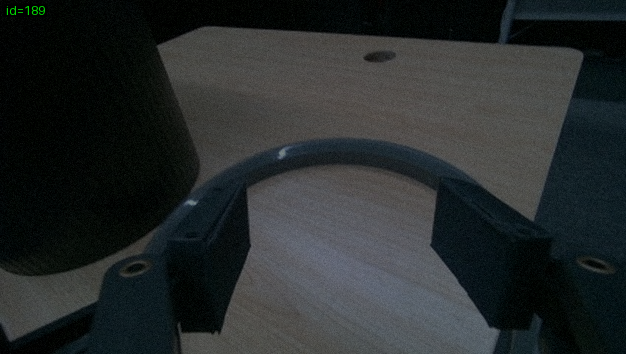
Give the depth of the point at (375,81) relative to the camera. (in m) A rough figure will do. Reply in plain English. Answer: The estimated depth of the point at (375,81) from the camera is 0.43 metres.
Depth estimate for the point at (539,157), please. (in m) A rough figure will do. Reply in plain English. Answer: The distance between the lens and the point at (539,157) is 0.28 metres.
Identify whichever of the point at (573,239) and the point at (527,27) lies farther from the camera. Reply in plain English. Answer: Measured from the camera, the farther of the point at (573,239) and the point at (527,27) is the point at (527,27).
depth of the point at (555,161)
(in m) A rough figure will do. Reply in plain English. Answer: From the viewpoint of this photo, the point at (555,161) is 1.19 metres away.
